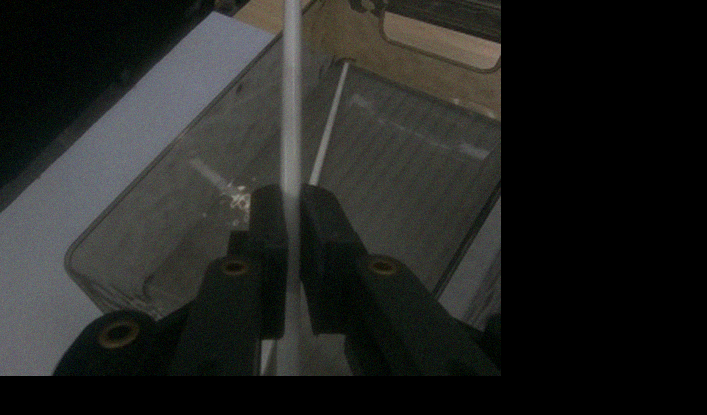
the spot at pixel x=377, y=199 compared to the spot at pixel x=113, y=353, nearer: The spot at pixel x=113, y=353
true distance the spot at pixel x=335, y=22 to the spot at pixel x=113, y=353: 11.1 inches
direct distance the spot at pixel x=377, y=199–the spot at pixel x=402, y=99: 3.6 inches
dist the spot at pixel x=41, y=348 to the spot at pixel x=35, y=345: 0.2 inches
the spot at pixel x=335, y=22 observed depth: 10.6 inches
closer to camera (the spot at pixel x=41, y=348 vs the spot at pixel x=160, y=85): The spot at pixel x=41, y=348
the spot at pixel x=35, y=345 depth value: 9.6 inches
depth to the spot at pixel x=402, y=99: 10.4 inches
